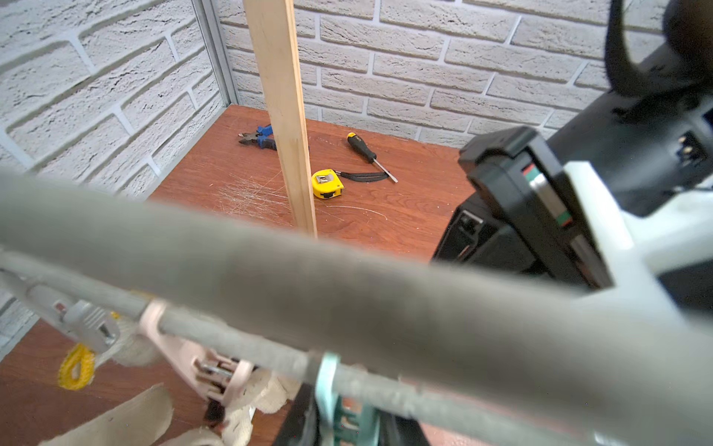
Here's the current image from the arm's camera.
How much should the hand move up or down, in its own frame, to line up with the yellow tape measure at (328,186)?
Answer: down 5.6 centimeters
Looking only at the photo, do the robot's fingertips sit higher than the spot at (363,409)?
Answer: yes
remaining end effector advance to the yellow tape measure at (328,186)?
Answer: 39.0 centimeters
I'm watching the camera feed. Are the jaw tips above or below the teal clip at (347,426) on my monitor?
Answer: above
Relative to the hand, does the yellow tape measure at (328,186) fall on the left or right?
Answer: left
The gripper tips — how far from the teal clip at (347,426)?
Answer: 1.7 centimeters
